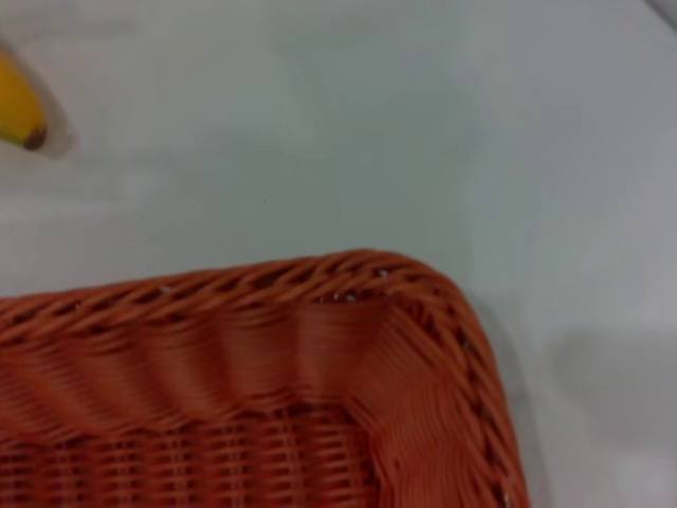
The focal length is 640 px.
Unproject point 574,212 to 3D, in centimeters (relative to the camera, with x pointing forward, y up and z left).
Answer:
(31.9, 2.1, -11.3)

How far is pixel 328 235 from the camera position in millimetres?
309

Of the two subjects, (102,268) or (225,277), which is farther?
(102,268)

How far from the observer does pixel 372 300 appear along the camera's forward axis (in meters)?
0.220

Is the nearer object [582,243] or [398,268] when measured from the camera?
[398,268]

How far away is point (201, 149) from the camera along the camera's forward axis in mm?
321

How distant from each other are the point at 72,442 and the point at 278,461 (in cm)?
8.5

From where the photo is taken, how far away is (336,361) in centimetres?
25.2

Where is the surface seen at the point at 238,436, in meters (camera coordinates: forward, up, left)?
(0.268, -0.075, 0.045)

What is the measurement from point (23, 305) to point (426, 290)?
13.0cm

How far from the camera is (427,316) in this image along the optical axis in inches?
8.53

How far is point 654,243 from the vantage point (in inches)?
12.42

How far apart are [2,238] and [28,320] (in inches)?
4.62

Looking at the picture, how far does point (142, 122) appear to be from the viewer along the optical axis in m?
0.325

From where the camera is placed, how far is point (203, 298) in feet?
0.684

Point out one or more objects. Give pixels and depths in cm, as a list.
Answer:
- orange basket (318, 361): 25.2 cm

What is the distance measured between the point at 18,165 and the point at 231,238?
0.112 meters
